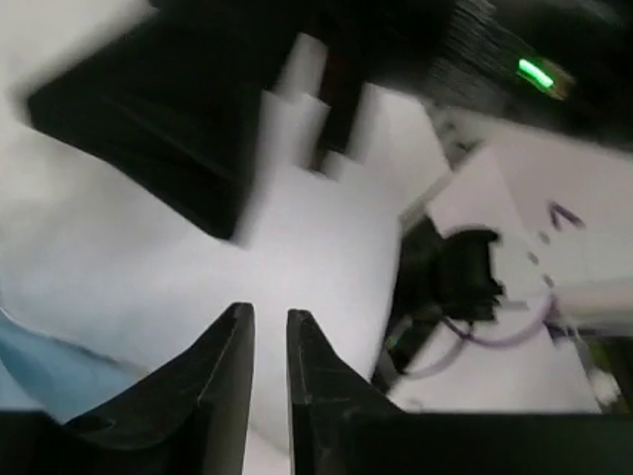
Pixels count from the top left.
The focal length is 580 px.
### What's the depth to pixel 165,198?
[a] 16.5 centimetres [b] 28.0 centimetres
[a] 16.5 centimetres

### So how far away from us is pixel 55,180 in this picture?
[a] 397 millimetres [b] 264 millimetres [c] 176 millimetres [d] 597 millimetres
[a] 397 millimetres

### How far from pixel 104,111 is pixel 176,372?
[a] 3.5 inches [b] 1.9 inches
[a] 3.5 inches

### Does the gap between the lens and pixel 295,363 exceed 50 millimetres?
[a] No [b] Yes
[b] Yes

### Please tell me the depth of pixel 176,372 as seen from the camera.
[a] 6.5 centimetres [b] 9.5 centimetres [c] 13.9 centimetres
[b] 9.5 centimetres

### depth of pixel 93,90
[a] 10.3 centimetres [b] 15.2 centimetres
[b] 15.2 centimetres

